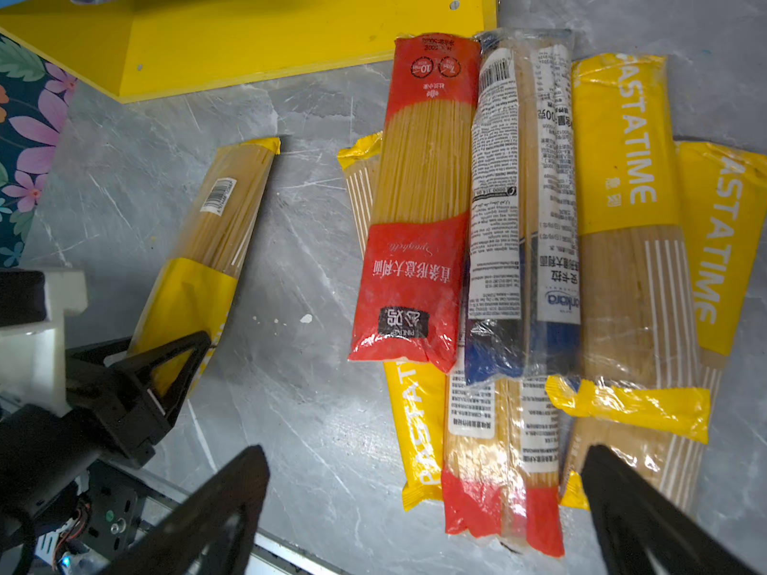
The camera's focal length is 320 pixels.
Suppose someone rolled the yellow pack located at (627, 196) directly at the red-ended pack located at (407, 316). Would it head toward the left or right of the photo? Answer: Left
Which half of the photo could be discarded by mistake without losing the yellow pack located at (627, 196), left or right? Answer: Left
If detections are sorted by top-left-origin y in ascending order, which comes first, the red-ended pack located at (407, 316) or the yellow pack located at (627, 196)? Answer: The yellow pack
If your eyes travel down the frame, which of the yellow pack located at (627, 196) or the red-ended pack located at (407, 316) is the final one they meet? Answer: The red-ended pack
